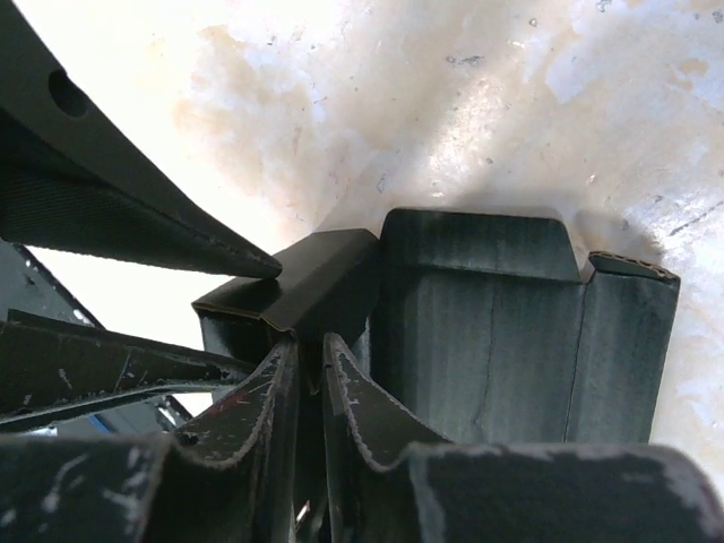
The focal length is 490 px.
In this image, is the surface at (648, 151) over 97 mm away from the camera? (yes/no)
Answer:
Yes
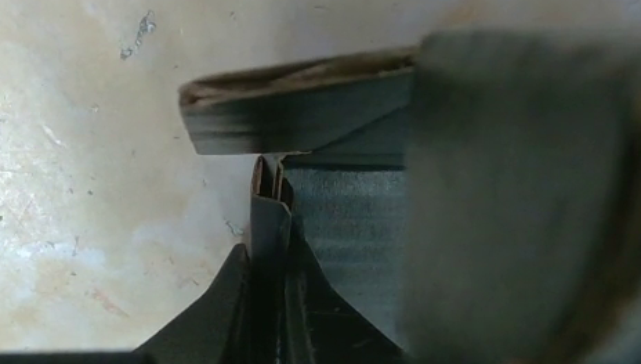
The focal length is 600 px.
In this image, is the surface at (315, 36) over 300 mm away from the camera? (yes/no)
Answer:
No
